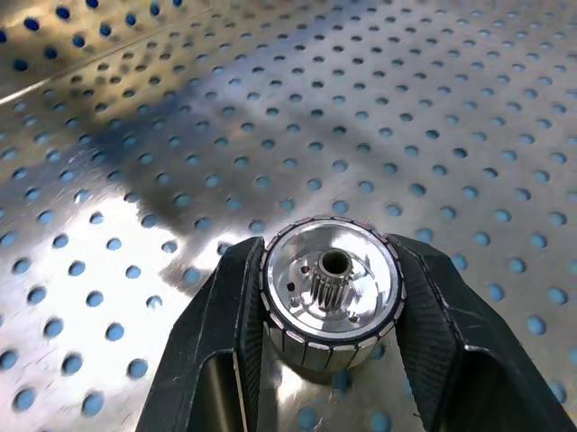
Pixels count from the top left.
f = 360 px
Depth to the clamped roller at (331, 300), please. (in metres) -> Depth: 0.084 m.
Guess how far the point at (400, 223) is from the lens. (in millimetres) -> I'd estimate 131 mm.
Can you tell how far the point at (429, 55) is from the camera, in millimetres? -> 183 mm.
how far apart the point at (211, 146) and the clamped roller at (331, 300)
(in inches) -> It's about 3.8 in.
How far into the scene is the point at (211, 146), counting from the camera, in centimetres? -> Roughly 15.4 cm.
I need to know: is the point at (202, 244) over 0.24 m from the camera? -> No
